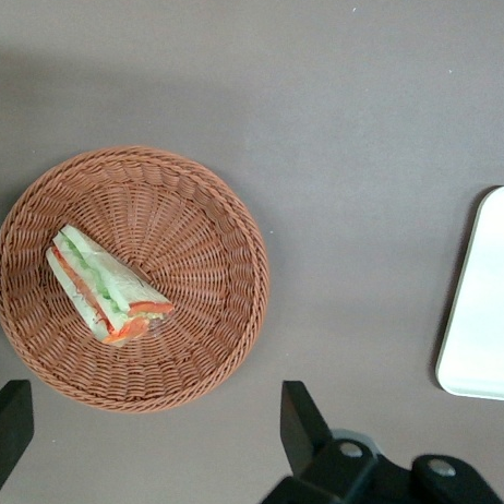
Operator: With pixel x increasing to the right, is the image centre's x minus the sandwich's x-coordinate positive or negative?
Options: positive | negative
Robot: positive
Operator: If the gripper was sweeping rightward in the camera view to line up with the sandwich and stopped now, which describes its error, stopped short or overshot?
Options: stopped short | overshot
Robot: overshot
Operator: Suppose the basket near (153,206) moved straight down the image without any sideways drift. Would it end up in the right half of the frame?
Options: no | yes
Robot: no
